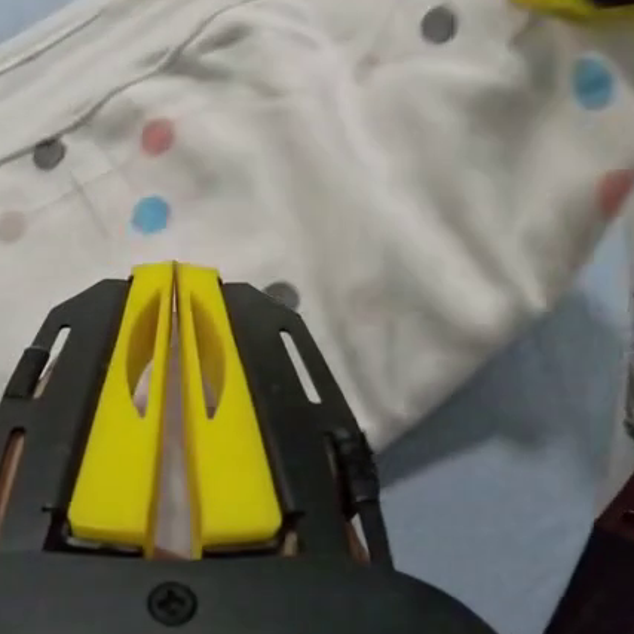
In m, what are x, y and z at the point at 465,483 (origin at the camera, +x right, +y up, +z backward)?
(0.098, -0.102, -0.255)

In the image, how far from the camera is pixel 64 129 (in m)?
0.191

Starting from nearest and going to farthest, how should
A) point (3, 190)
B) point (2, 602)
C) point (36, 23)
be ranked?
point (2, 602) < point (3, 190) < point (36, 23)

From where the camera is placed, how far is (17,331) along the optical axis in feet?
0.539

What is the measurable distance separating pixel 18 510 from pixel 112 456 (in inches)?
0.75

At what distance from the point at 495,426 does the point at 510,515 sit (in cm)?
6.4

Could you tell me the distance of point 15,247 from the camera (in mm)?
172

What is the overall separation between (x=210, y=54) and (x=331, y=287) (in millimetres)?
161

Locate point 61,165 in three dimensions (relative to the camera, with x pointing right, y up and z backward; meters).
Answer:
(-0.135, 0.083, -0.187)

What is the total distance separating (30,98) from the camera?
0.196 meters

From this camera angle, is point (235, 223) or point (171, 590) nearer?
point (171, 590)

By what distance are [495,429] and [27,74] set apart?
0.394 m

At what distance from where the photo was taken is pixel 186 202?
0.679 ft

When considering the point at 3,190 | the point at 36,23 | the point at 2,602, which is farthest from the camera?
the point at 36,23

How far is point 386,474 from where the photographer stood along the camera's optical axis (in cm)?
24.0

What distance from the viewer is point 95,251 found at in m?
0.187

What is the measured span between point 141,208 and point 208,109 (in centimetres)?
7.3

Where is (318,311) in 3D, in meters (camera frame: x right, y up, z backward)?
(0.001, 0.003, -0.208)

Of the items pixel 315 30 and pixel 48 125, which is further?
pixel 315 30

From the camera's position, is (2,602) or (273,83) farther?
(273,83)

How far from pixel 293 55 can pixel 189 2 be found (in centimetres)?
9.4

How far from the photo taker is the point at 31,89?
0.201m

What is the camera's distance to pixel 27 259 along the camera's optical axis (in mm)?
173
